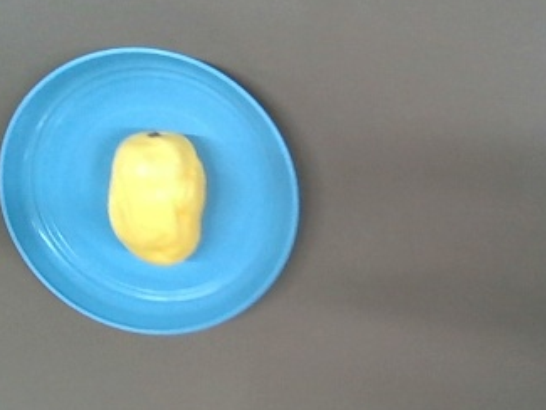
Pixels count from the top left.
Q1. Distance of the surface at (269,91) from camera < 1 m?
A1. yep

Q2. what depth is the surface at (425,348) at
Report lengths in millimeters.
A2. About 482 mm.

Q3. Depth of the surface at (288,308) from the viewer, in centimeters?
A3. Roughly 48.0 cm from the viewpoint.

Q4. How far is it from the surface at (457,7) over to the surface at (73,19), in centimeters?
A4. Around 24.4 cm, point to point.

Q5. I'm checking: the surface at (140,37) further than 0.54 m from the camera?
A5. nope

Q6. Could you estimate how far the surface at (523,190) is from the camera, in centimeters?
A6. 44.2 cm or so.

